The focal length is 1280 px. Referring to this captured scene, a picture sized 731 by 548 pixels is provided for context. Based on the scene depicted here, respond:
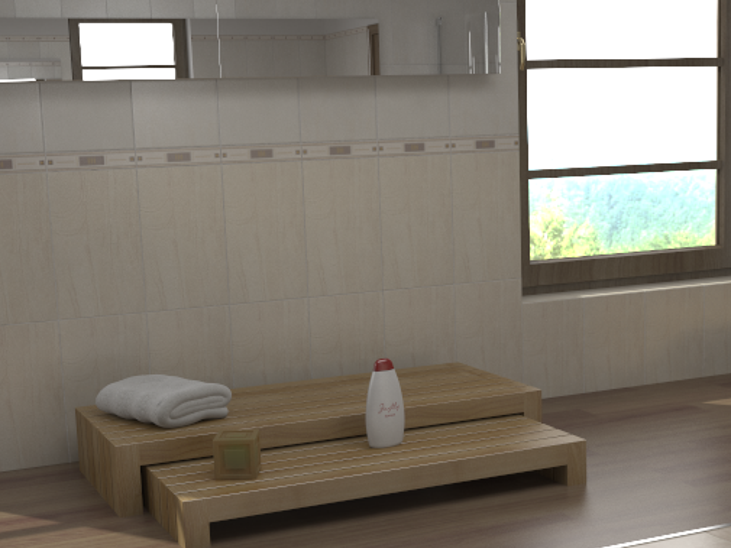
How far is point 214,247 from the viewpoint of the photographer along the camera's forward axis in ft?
15.1

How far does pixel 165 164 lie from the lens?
177 inches

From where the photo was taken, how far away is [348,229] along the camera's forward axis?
15.7 feet

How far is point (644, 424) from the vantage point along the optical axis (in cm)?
469

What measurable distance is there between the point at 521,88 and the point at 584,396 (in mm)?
1276

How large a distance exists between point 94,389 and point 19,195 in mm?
711

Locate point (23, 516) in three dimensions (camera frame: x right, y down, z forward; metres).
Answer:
(-1.02, 0.73, 3.84)

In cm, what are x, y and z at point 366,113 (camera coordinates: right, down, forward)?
(1, -59, 478)

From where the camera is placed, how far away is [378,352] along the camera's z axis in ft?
16.0

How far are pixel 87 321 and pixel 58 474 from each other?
1.75 ft

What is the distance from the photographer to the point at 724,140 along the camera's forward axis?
5637mm

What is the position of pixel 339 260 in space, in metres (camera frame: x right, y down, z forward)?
(-0.10, -0.05, 4.80)

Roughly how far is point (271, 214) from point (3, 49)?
3.53ft

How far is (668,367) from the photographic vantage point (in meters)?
5.43

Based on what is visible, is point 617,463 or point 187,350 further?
point 187,350

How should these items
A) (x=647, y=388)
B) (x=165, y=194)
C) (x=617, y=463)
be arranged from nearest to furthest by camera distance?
1. (x=617, y=463)
2. (x=165, y=194)
3. (x=647, y=388)

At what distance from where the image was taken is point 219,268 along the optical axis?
182 inches

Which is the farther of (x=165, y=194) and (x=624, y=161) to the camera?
(x=624, y=161)

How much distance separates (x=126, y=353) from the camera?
4.51m

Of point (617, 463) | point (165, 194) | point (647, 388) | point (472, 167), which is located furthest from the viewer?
point (647, 388)

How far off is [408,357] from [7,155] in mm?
1656

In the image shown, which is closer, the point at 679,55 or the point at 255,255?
the point at 255,255

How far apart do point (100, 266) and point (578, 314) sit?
1.95 metres
